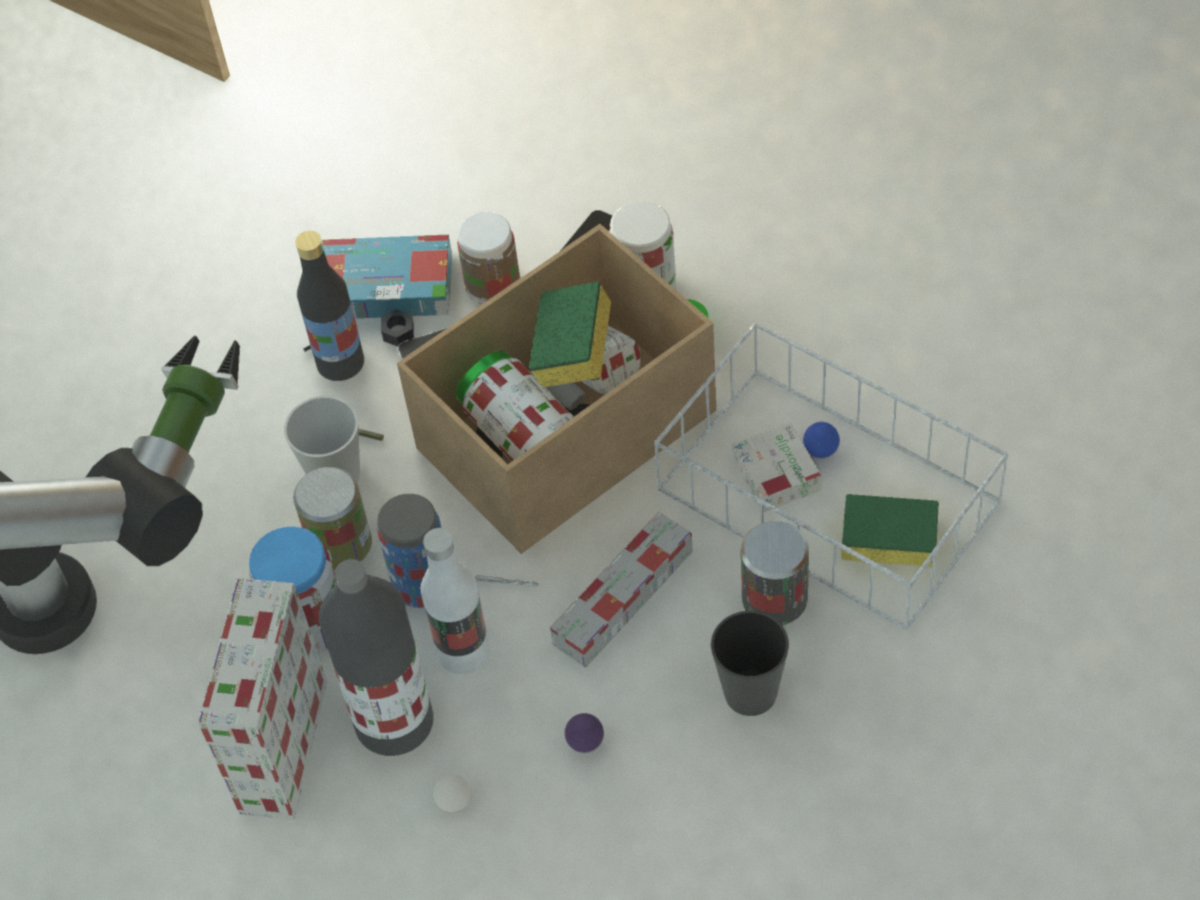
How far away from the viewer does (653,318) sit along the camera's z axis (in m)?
2.647

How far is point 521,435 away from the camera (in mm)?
2525

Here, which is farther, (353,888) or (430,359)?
(430,359)

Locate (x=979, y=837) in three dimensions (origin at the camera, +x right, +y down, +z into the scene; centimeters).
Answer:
(39.6, 40.5, 234.1)

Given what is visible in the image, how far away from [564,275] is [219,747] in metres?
0.710

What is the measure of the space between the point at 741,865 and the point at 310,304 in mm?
823

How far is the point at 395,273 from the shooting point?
9.109ft

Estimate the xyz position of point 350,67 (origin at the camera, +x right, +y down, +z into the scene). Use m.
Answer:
(-0.338, -0.518, 3.035)

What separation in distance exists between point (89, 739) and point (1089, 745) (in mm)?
1089

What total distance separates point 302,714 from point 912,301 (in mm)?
910

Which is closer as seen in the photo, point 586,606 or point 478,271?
point 586,606

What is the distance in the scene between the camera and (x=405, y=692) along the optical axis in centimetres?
234.6

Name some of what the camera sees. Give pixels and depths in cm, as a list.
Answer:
- box [394, 273]: 277.6 cm

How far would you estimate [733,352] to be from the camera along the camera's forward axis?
2.599m

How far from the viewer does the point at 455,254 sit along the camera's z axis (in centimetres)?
283.6

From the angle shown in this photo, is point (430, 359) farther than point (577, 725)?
Yes

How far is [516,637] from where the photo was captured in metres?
2.513

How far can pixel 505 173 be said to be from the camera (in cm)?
290.8
